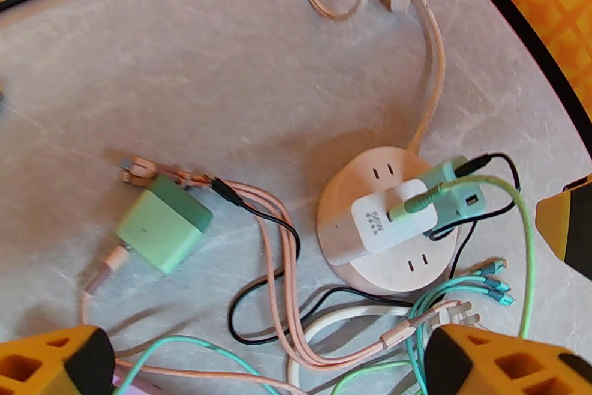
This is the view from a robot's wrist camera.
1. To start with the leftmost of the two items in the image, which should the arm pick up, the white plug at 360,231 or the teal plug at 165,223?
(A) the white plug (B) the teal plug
(B)
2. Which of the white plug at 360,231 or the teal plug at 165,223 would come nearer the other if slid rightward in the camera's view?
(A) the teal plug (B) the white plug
(A)
